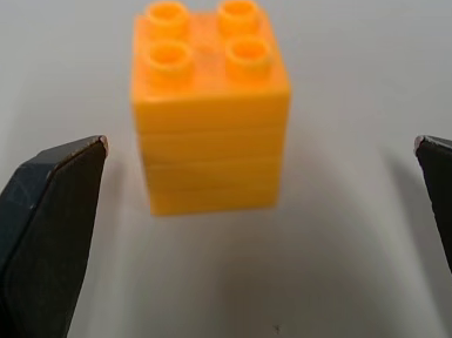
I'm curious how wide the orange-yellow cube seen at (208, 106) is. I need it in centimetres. around 3.1 centimetres
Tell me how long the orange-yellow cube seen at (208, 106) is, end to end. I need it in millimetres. around 48 millimetres
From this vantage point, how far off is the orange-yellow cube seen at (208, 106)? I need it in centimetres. around 9.3 centimetres
